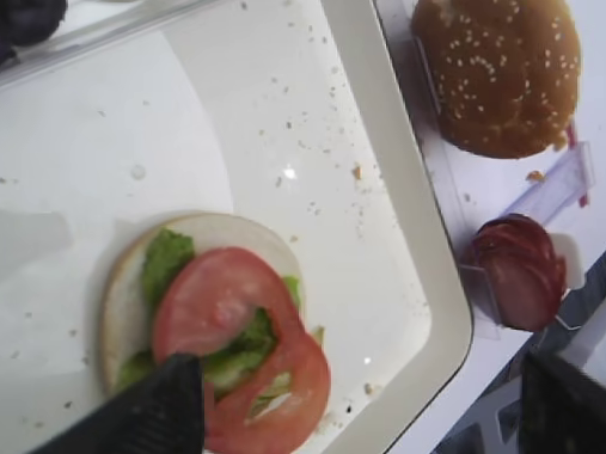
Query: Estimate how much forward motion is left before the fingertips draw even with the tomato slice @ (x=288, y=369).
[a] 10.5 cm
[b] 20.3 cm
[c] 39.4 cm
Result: a
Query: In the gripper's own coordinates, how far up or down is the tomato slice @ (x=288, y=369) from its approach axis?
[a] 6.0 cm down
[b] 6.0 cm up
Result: a
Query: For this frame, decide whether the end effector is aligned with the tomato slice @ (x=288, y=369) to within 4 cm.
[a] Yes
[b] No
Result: b
